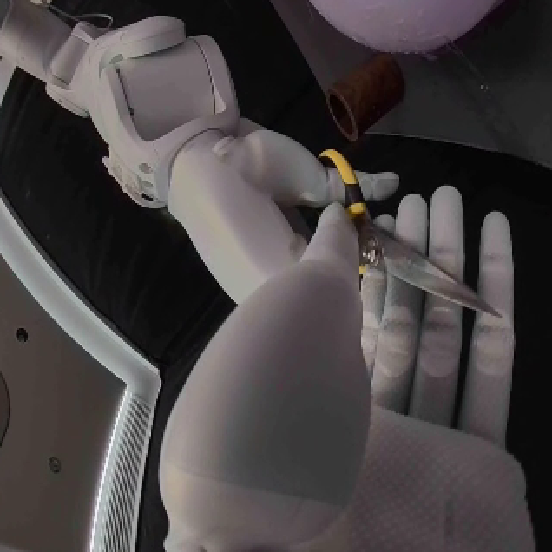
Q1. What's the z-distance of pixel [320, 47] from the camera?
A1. 43.2 cm

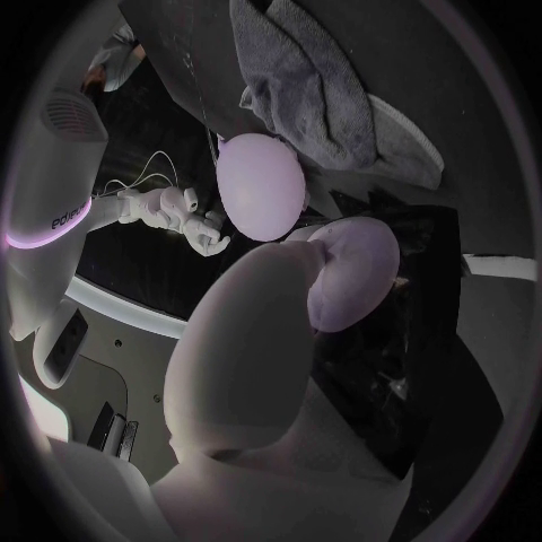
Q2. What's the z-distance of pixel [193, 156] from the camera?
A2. 99.9 cm

